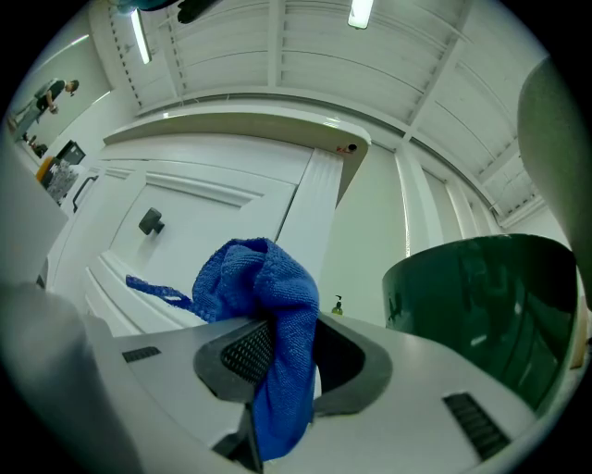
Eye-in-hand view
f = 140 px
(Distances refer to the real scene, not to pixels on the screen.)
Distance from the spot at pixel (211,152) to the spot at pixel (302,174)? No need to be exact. Taking depth into account, the spot at pixel (302,174) and the spot at pixel (211,152) are 153 mm apart.
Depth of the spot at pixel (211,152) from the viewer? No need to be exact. From where the picture was taken, the spot at pixel (211,152) is about 180 mm away.
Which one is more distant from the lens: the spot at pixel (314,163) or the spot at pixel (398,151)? Depth comparison of the spot at pixel (314,163) and the spot at pixel (398,151): the farther is the spot at pixel (398,151).
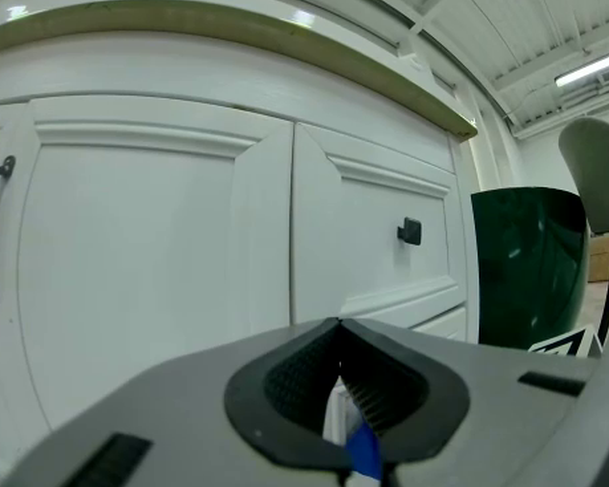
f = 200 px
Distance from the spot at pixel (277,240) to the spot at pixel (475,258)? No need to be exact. Taking depth into account, the spot at pixel (475,258) and the spot at pixel (277,240) are 343 mm apart.
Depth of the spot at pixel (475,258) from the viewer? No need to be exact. From where the picture was taken, the spot at pixel (475,258) is about 279 mm away.
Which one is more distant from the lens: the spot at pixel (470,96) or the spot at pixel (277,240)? Depth comparison of the spot at pixel (470,96) and the spot at pixel (277,240): the farther is the spot at pixel (470,96).
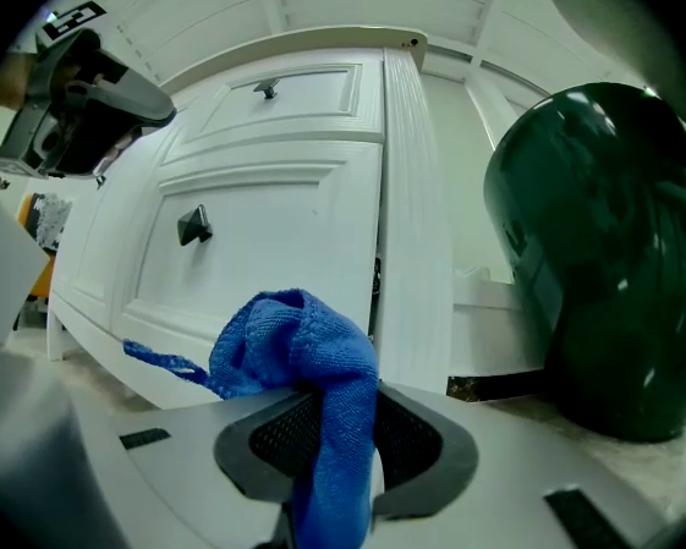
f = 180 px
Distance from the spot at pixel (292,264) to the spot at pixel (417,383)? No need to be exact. Taking depth into account, the spot at pixel (417,383) and the spot at pixel (292,264) are 117 mm apart.
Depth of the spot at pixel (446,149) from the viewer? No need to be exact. From where the picture was taken, the spot at pixel (446,149) is about 950 mm away.
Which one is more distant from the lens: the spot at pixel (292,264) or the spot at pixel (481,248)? Depth comparison of the spot at pixel (292,264) and the spot at pixel (481,248): the farther is the spot at pixel (481,248).
